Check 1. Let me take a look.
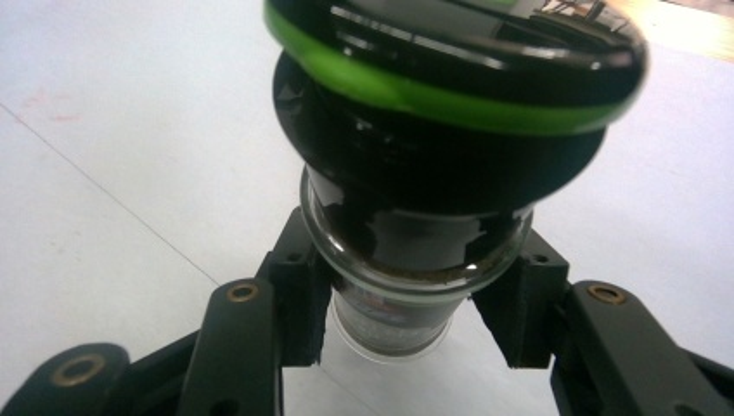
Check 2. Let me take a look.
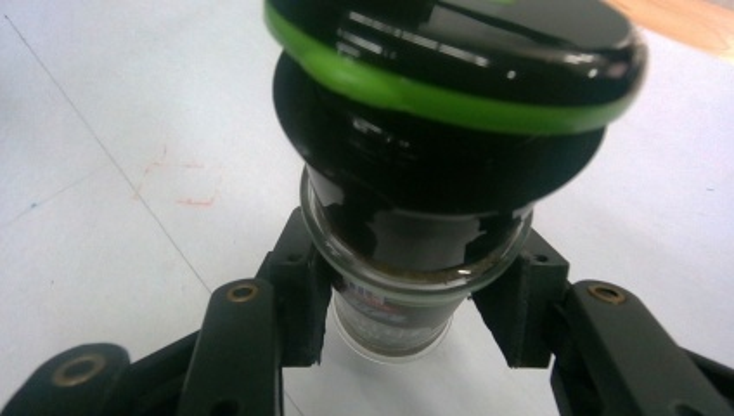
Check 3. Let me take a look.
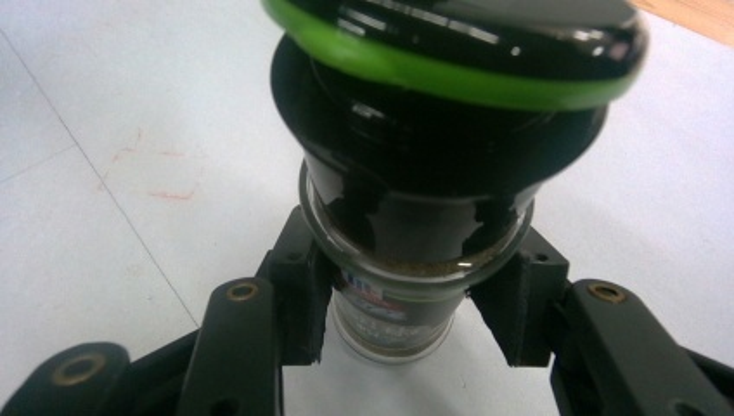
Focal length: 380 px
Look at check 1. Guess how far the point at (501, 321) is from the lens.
8.0 cm
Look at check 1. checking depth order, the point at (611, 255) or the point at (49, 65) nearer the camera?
the point at (611, 255)
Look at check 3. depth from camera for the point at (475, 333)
12.9 cm
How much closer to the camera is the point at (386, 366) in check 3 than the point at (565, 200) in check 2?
5.4 cm
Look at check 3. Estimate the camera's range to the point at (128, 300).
13.4 cm
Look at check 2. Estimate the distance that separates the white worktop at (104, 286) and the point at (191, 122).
9.9 cm
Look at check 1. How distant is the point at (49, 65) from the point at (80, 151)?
10.9 cm
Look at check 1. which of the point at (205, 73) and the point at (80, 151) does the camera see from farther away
the point at (205, 73)
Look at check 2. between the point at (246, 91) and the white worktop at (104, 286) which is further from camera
the point at (246, 91)
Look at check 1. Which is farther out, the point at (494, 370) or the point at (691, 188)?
the point at (691, 188)
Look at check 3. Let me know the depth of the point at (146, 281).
13.8 cm
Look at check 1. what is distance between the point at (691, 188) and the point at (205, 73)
30.9 cm
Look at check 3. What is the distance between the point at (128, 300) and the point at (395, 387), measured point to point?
9.9 cm
